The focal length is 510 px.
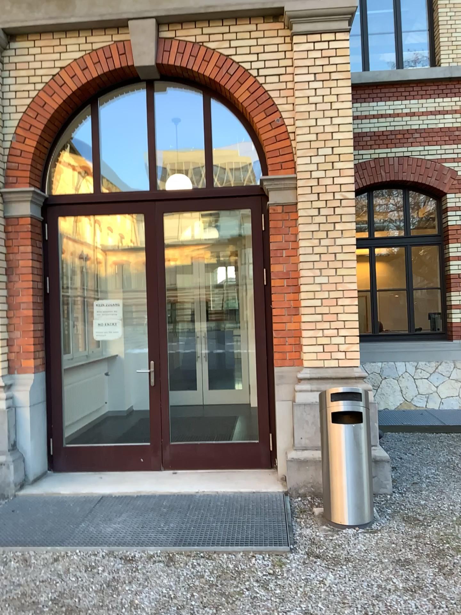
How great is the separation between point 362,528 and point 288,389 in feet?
4.45

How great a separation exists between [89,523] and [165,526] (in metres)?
0.60

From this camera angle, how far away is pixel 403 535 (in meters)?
3.63

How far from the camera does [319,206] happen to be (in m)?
4.72

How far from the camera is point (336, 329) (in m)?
4.69

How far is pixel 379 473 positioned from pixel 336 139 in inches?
121

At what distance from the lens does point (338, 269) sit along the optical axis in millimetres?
4695

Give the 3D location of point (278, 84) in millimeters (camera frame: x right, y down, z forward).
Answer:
(468, -2067, 4891)

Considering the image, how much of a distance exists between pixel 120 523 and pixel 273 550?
3.96 feet

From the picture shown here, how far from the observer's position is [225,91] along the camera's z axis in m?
4.98

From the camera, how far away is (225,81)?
16.2 ft

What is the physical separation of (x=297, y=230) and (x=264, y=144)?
0.94 metres

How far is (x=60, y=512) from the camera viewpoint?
4125 millimetres

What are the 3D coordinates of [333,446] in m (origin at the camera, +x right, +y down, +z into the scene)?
(0.78, 1.10, 3.84)

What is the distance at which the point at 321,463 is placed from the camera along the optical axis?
452cm

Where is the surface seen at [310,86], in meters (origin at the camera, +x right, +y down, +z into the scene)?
(0.74, -1.99, 4.75)

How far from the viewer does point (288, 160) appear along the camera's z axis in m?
4.84
